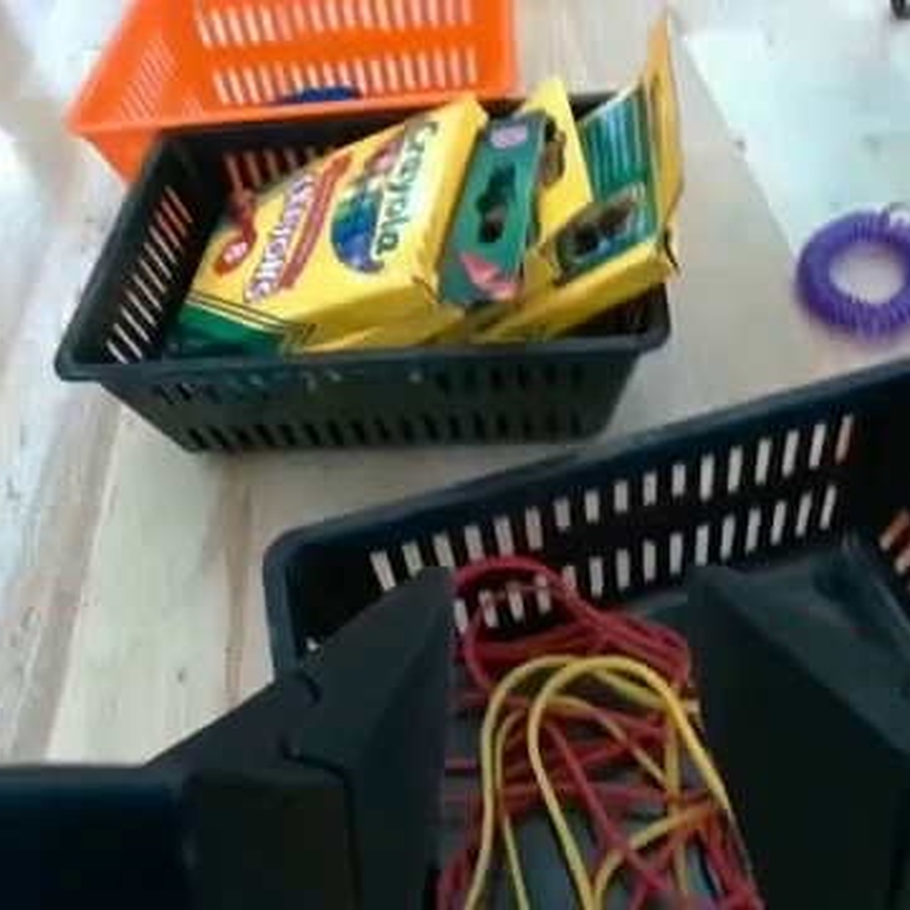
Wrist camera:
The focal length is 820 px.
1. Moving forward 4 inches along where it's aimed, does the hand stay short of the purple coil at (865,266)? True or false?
true
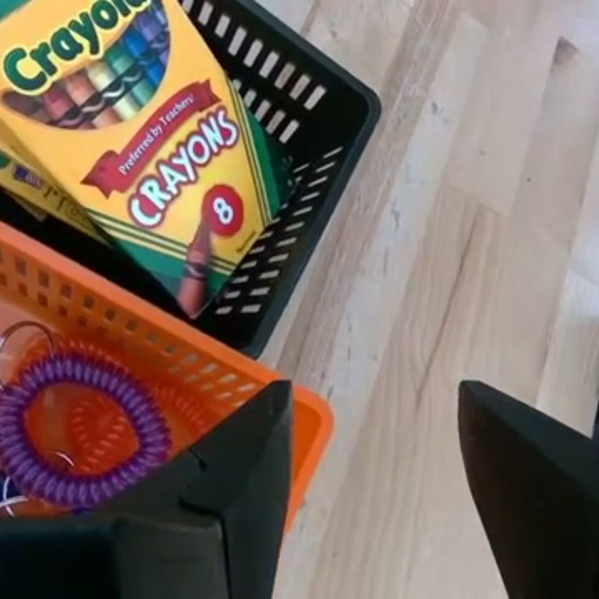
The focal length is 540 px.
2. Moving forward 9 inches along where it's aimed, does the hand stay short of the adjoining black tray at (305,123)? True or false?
false
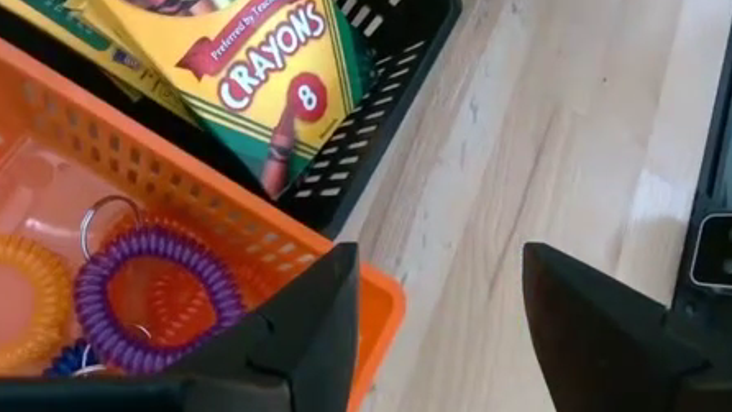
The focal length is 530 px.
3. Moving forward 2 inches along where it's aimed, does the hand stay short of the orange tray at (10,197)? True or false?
true
